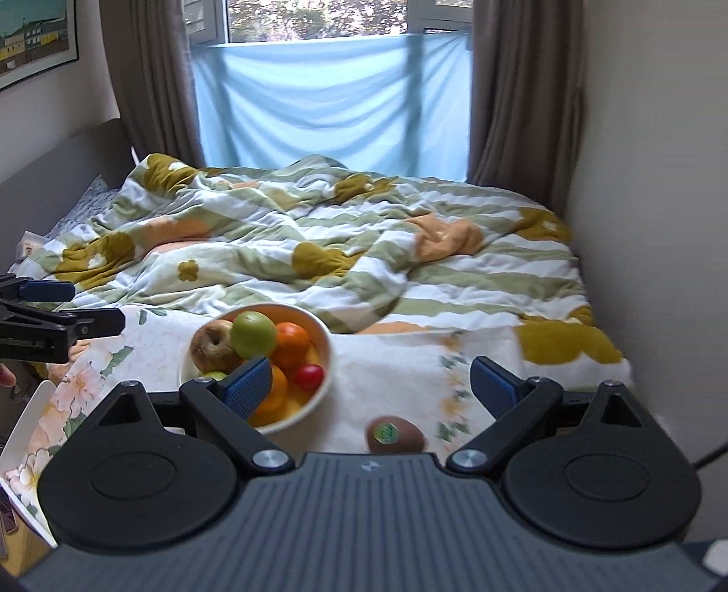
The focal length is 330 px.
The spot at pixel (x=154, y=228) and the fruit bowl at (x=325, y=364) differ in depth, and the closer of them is the fruit bowl at (x=325, y=364).
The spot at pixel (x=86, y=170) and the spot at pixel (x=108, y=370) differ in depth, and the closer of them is the spot at pixel (x=108, y=370).
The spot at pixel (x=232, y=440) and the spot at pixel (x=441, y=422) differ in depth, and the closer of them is the spot at pixel (x=232, y=440).
